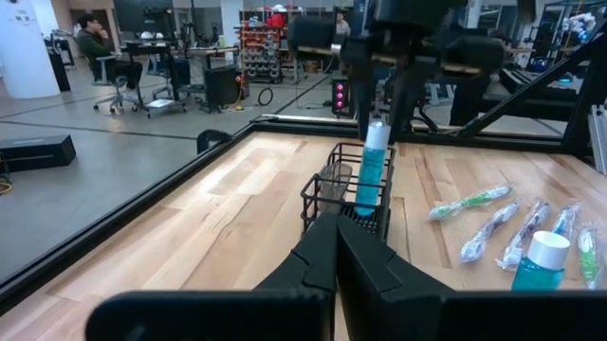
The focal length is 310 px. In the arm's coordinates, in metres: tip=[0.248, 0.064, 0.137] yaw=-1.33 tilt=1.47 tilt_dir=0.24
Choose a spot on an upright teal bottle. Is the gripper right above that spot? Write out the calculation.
Upright teal bottle: pixel (372, 170)
Going straight down, the gripper lands: below the picture
Offset right in the picture ~ 0.058 m
Offset up in the picture ~ 0.195 m
Picture right, in the arm's axes = (cos(yaw), sin(yaw)) = (cos(-1.33), sin(-1.33)) = (0.238, -0.971)
Picture up, in the arm's axes = (-sin(yaw), cos(yaw)) = (0.971, 0.238)
Move = offset right * picture right + offset up * picture up = 0.058 * (0.238, -0.971) + 0.195 * (0.971, 0.238) = (0.203, -0.010) m
Target = tip + move = (0.248, 0.064) + (0.203, -0.010) = (0.451, 0.054) m
Distance to move = sqrt(0.203**2 + (-0.010)**2) = 0.203 m
Lined up (within 0.02 m)? 0.203 >= 0.02, so no
